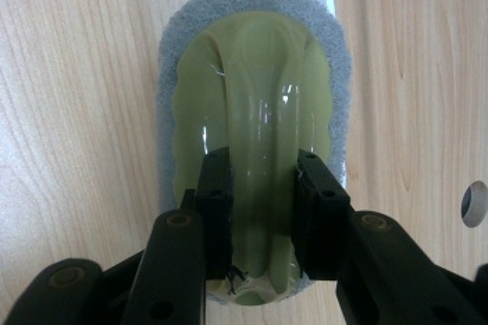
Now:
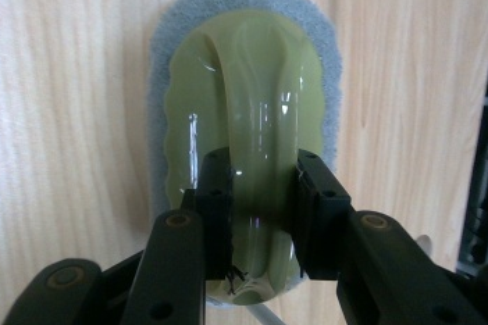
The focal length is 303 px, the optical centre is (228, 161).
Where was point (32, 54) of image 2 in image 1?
[134, 37]
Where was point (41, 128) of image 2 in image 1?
[143, 94]
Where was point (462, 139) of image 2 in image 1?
out of view
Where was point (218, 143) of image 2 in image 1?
moved
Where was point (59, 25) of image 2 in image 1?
[150, 13]
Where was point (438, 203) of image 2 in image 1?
out of view
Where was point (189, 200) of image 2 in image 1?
on the gripper
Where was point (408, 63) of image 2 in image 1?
[437, 14]
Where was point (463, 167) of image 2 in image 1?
out of view
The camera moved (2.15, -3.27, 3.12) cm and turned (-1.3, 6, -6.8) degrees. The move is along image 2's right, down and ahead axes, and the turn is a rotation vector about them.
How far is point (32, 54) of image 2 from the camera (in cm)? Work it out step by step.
Match in image 1: (134, 37)
Lens distortion: small
Corrected for the turn = (134, 37) rotated by (1.3, -6, 6.8) degrees = (114, 11)
Shift in x = 114 - 32 = 82 px
Pixels from centre = 114 - 228 = -114 px
Depth = (focal length · move right - pixels from centre · move ahead) / shift = (303 · 2.15 - (-114) · 3.12) / 82 = (651.45 - (-355.68)) / 82 = 1007.13 / 82 = 12.3 cm
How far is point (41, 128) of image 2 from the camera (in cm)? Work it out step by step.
Match in image 1: (143, 94)
Lens distortion: small
Corrected for the turn = (143, 94) rotated by (1.3, -6, 6.8) degrees = (117, 72)
Shift in x = 117 - 41 = 76 px
Pixels from centre = 117 - 228 = -111 px
Depth = (focal length · move right - pixels from centre · move ahead) / shift = (303 · 2.15 - (-111) · 3.12) / 76 = (651.45 - (-346.32)) / 76 = 997.77 / 76 = 13.1 cm
